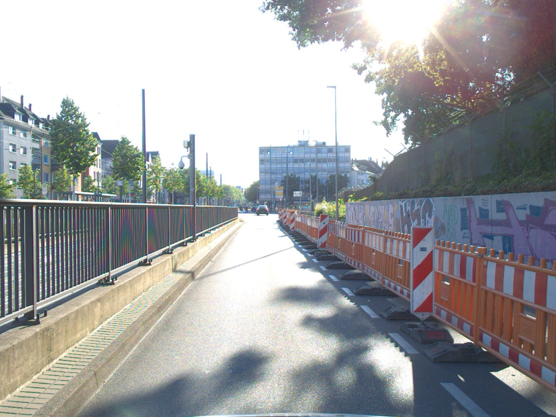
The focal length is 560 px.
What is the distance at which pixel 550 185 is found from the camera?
401 inches

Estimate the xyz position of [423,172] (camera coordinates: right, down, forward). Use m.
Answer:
(5.75, -1.37, 22.32)

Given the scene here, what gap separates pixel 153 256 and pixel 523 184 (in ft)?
24.2

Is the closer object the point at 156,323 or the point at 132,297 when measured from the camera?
the point at 156,323

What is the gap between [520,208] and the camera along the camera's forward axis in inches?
424

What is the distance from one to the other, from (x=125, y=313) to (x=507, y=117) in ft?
39.8

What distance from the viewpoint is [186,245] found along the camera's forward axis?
47.3ft

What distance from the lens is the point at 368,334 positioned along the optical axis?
6.79 metres

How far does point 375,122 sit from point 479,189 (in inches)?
1545

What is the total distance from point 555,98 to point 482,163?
424cm

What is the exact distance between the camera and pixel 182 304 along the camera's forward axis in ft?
28.2

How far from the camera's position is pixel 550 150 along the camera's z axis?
12.9 m

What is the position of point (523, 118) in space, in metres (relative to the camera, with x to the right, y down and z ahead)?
(6.24, -2.18, 14.33)

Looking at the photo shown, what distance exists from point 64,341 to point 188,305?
379cm

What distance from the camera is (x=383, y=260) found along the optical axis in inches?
414

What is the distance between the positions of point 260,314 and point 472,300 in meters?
3.05

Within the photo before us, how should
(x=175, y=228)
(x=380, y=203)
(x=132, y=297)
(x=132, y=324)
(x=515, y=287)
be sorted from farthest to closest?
(x=380, y=203)
(x=175, y=228)
(x=132, y=297)
(x=132, y=324)
(x=515, y=287)

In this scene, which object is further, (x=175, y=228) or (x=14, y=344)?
(x=175, y=228)

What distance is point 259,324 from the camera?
7254 millimetres

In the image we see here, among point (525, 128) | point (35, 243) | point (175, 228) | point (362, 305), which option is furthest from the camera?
point (525, 128)

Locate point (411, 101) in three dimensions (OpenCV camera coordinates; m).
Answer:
(9.80, -7.45, 41.10)

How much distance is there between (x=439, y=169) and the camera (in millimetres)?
20717

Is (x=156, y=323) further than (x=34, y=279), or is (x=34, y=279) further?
(x=156, y=323)
